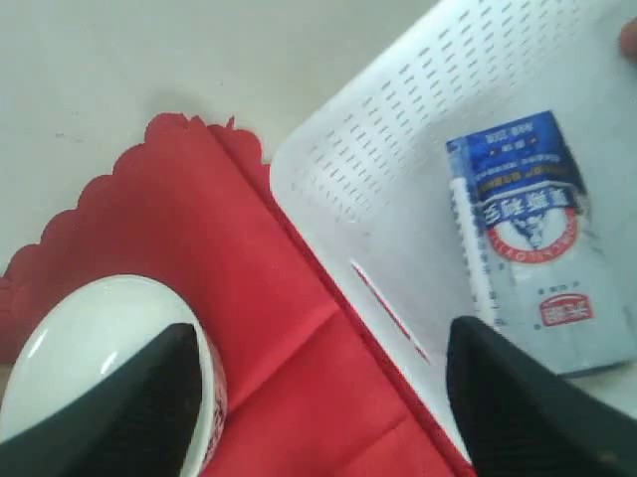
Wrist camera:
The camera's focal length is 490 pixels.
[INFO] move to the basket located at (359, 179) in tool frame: Right 2 cm / up 1 cm / forward 14 cm
